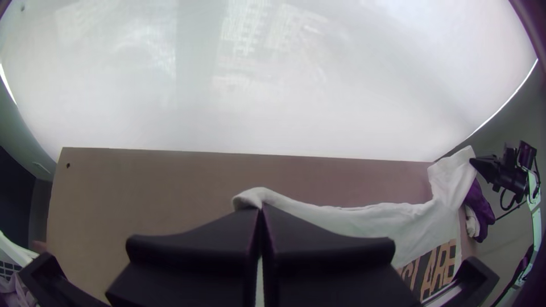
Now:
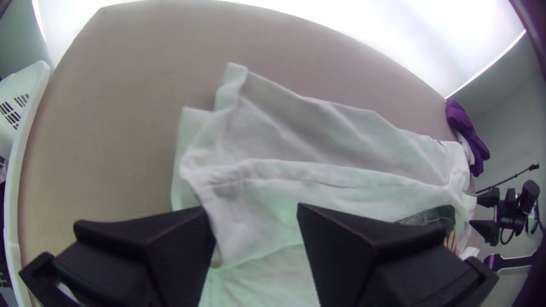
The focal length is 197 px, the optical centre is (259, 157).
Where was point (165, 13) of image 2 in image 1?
[154, 199]
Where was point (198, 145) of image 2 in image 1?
out of view
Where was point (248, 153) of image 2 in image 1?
out of view
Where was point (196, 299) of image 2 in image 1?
on the gripper
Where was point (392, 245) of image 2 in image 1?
on the gripper
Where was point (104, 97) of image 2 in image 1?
out of view
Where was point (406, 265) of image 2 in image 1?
on the gripper
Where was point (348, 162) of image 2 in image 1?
out of view
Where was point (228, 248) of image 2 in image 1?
out of view
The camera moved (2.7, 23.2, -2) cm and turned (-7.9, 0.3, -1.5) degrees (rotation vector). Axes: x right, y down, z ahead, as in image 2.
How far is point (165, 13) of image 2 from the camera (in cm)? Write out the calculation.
Same point in image 1: (154, 199)
Lens distortion: too large to triangulate
Estimated depth ≈ 21.1 cm
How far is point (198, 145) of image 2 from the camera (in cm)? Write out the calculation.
Same point in image 1: out of view, so can't triangulate
Estimated depth ≈ 14.2 cm
